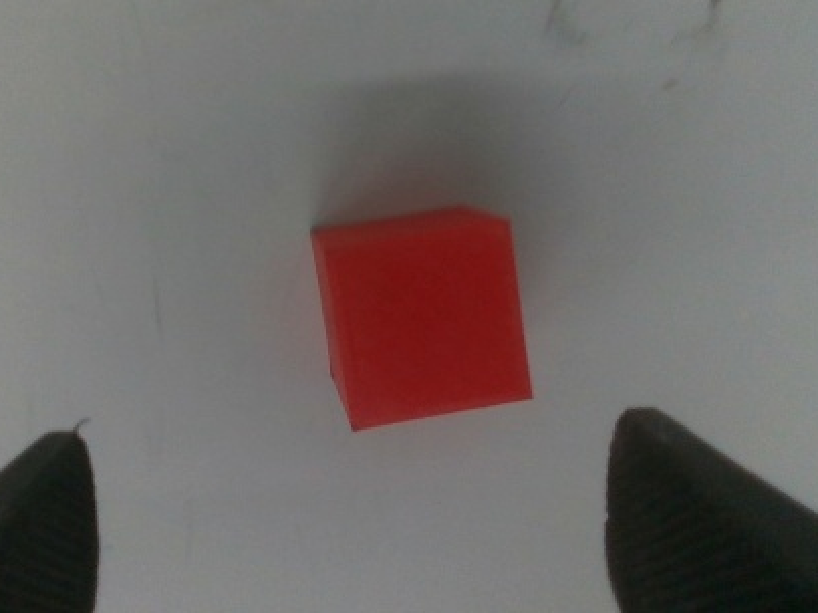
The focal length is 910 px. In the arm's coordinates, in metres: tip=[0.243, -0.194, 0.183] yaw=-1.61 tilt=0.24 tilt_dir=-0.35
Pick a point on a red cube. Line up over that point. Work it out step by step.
Red cube: pixel (420, 315)
Going straight down, the gripper lands at: (309, 275)
Gap right in the picture ≈ 0.026 m
Gap up in the picture ≈ -0.005 m
Picture right, in the arm's axes = (cos(yaw), sin(yaw)) = (cos(-1.61), sin(-1.61)) = (-0.039, -0.999)
Picture up, in the arm's axes = (-sin(yaw), cos(yaw)) = (0.999, -0.039)
Move = gap right · picture right + gap up · picture up = 0.026 · (-0.039, -0.999) + (-0.005) · (0.999, -0.039) = (-0.006, -0.026) m
Goal = tip + move = (0.243, -0.194) + (-0.006, -0.026) = (0.237, -0.220) m
Distance to move = √((-0.006)² + (-0.026)²) = 0.027 m
Lined up already (within 0.02 m)? 0.027 ≥ 0.02, so no
